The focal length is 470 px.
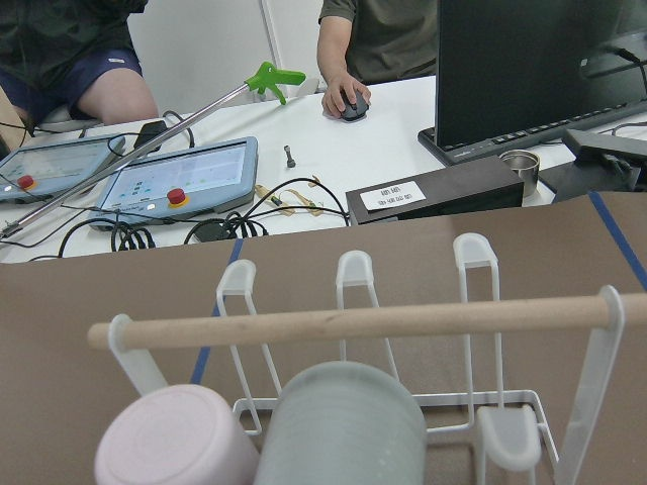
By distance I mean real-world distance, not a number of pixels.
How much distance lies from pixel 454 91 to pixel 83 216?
2.299 feet

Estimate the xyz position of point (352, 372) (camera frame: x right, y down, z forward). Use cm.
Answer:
(1.2, 5.7, 20.4)

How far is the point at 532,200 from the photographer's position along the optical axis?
2.256ft

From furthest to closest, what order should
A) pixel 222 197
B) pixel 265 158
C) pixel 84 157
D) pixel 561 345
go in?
pixel 84 157
pixel 265 158
pixel 222 197
pixel 561 345

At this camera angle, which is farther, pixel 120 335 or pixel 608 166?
pixel 608 166

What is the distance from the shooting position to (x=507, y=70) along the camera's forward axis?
530mm

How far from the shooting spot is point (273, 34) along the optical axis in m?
2.24

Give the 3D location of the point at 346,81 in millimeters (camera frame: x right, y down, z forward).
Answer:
(47, -350, 1024)

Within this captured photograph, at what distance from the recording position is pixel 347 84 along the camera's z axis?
101.7 cm

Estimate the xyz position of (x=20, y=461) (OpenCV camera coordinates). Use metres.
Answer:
(-0.248, 0.180, 0.378)

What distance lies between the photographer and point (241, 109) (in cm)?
116.3

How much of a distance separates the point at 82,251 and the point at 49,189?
23.7 centimetres

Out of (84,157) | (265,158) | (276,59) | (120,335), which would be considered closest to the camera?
(120,335)

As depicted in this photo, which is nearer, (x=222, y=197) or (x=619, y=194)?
(x=619, y=194)

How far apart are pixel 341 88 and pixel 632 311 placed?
3.044 feet

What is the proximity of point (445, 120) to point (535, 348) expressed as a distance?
0.30 m

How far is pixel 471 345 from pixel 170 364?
270mm

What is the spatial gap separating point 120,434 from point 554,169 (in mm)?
716

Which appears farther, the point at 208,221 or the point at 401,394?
the point at 208,221

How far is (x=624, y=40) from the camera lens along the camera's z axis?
53.6 centimetres

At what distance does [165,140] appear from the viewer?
96.9 cm

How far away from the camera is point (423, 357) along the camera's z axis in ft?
1.28

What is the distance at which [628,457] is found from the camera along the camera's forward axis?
30.3 cm
